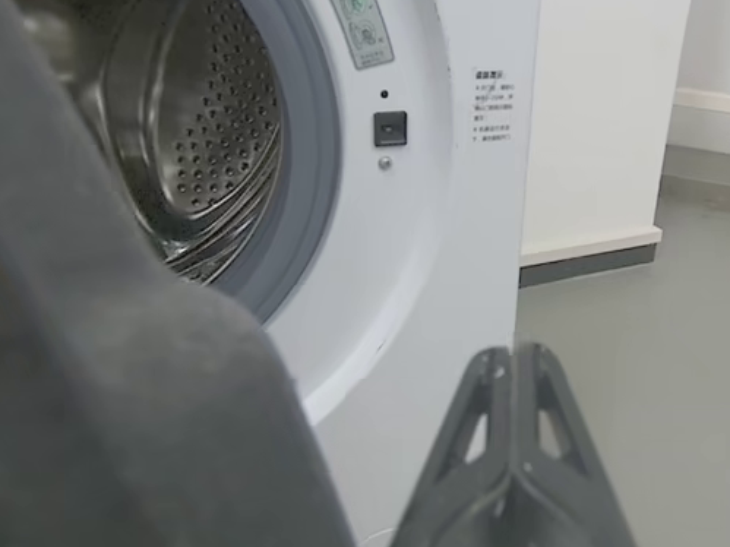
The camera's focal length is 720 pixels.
point [713, 97] compared to point [111, 24], nearer:
point [111, 24]
point [300, 215] depth from viewpoint:
488 millimetres
farther item, point [139, 160] vs point [672, 379]:
point [672, 379]
farther one between point [672, 5] and point [482, 266]:
point [672, 5]
